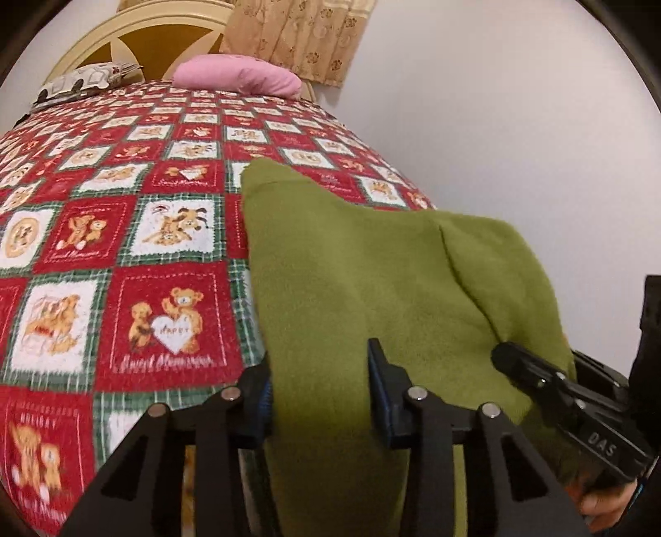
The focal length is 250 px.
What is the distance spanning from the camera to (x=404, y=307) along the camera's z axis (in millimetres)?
139

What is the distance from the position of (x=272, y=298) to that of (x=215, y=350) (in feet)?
0.199

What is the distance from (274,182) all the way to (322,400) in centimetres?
13.6

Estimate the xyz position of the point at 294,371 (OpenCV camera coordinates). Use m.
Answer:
(-0.010, 0.032, 0.086)

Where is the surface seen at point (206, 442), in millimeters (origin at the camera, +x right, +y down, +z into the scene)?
(-31, 43, 53)

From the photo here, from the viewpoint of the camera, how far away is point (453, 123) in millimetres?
1112

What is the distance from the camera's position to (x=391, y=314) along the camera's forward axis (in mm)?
133

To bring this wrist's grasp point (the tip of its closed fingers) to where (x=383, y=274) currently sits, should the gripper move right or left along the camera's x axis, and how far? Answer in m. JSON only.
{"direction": "right", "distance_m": 0.036}

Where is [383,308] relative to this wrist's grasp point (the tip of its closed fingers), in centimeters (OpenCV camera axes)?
(3.3, -2.0, 0.3)

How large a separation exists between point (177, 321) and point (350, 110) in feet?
6.070

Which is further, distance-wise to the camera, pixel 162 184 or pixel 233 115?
pixel 233 115

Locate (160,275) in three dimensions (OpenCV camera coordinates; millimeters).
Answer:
(-116, -4, 155)

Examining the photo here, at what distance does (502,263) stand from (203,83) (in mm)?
1055

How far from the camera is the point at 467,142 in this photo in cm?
106.9

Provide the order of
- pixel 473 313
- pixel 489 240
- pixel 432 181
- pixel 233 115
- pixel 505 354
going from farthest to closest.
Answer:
1. pixel 432 181
2. pixel 233 115
3. pixel 489 240
4. pixel 473 313
5. pixel 505 354

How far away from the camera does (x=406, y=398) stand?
0.072 metres

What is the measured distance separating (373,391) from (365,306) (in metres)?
0.051

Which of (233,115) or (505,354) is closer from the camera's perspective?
(505,354)

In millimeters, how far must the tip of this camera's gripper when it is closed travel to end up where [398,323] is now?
43

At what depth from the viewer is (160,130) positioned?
32.4 cm

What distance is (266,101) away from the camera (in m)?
0.715

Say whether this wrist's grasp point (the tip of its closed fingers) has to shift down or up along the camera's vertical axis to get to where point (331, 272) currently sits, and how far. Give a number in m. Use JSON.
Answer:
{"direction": "up", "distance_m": 0.039}

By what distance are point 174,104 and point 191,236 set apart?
0.602m

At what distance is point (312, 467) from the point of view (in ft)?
0.233

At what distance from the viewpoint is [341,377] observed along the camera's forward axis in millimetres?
87

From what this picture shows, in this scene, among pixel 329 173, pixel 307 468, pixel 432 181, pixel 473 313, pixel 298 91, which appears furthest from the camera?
pixel 432 181

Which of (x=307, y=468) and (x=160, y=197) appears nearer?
(x=307, y=468)
